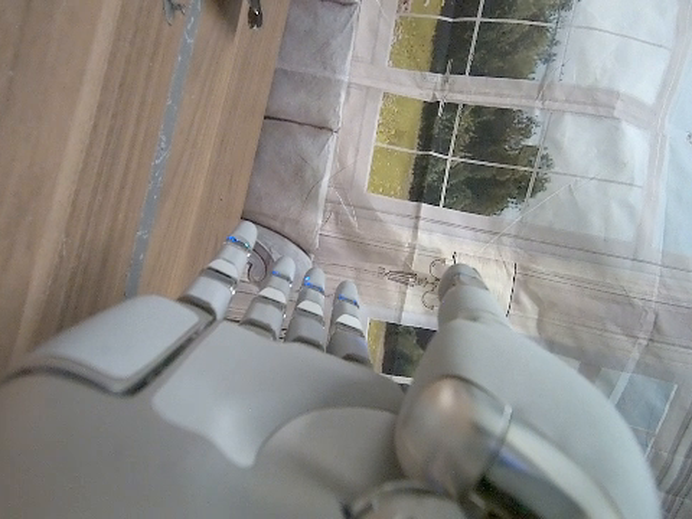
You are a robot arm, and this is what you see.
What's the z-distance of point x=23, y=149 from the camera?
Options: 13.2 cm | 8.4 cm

13.2 cm

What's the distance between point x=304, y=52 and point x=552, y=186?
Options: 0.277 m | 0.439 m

0.439 m

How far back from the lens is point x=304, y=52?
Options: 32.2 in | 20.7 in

20.7 in

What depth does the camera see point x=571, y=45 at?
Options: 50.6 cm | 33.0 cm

50.6 cm

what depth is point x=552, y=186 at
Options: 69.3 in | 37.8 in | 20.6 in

20.6 in

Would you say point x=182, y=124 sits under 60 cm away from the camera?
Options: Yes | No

Yes

